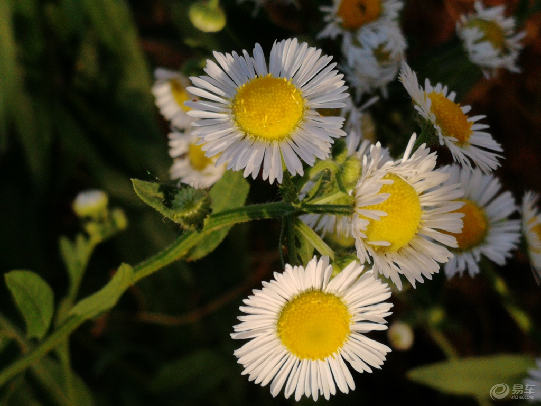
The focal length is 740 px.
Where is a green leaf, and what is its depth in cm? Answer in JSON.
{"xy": [473, 374], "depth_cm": 11.2}
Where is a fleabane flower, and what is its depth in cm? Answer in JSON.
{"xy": [268, 109], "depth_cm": 7.5}
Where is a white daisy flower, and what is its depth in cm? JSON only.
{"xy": [313, 329], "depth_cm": 7.5}
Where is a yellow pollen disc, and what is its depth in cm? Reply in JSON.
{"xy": [395, 216], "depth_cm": 7.4}
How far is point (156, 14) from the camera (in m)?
0.14
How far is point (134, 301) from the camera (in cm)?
13.1
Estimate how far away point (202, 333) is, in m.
0.13
